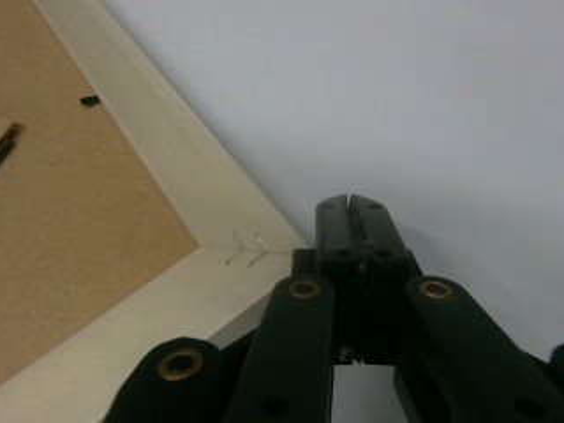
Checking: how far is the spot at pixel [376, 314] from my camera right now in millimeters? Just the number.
76

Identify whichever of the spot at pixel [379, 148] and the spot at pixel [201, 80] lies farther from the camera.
spot at pixel [201, 80]

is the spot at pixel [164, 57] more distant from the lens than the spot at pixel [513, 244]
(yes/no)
yes

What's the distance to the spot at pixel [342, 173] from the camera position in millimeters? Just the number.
133

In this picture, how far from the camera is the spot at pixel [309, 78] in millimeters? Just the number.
157

